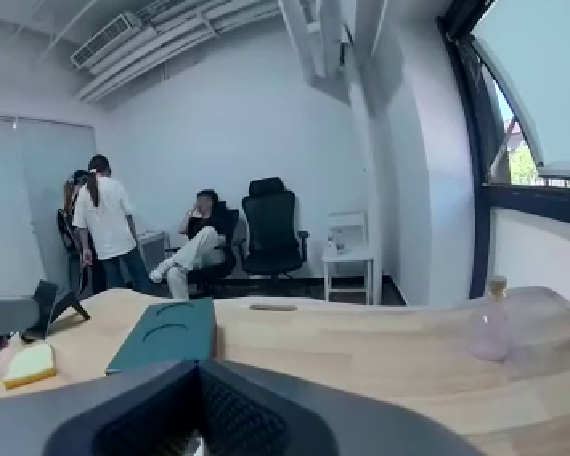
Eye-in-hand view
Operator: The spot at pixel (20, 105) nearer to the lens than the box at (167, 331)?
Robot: No.
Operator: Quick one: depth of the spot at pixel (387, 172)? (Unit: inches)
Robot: 84.2in.
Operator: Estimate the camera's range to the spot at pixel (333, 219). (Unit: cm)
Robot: 244.0cm.
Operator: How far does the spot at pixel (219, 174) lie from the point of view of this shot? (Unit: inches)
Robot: 101.7in.
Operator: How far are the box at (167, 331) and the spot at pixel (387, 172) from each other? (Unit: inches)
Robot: 85.8in.
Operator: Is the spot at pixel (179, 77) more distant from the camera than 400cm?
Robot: No.
